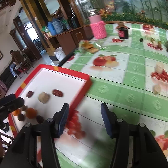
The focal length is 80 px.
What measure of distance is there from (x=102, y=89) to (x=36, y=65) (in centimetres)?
332.3

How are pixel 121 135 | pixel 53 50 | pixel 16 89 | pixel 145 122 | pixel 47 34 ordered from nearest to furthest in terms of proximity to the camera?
pixel 121 135 → pixel 145 122 → pixel 47 34 → pixel 53 50 → pixel 16 89

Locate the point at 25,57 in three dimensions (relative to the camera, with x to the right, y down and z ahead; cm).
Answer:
(-236.3, -108.9, 240.7)

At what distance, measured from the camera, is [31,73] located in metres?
0.29

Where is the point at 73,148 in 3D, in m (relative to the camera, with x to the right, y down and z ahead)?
(-0.020, 0.121, 0.113)

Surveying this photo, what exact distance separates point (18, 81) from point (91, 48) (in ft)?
11.35

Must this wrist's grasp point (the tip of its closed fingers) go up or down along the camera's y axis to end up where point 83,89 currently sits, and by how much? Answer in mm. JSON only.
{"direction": "up", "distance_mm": 28}

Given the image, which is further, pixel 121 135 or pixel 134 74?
pixel 134 74

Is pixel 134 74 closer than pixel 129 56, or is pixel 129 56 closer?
pixel 134 74

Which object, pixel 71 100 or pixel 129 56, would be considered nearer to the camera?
pixel 71 100

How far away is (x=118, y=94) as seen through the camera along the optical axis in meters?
0.16

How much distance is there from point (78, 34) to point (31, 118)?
144.5cm

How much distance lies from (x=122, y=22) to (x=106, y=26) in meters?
0.21

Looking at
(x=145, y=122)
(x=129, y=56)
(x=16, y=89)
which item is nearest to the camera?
(x=145, y=122)

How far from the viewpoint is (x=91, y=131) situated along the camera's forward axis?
12.6 cm

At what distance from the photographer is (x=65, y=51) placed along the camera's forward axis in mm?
1625

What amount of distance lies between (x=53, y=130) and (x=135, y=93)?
0.17 metres

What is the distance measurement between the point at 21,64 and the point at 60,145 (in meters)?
3.24

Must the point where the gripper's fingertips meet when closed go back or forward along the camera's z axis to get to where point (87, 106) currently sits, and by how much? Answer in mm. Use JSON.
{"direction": "forward", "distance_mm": 37}

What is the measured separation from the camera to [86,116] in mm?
149

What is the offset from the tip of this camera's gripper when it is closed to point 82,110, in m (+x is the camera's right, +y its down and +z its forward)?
(-0.005, 0.018, 0.032)

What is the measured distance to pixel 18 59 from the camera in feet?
6.77

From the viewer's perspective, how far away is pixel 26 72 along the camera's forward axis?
255.3 centimetres

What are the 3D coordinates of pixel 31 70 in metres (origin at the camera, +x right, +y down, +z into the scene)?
(-2.019, -0.523, 2.559)

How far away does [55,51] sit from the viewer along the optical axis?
1789 millimetres

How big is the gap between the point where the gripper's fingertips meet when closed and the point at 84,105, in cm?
4.1

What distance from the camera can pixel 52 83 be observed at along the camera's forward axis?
239mm
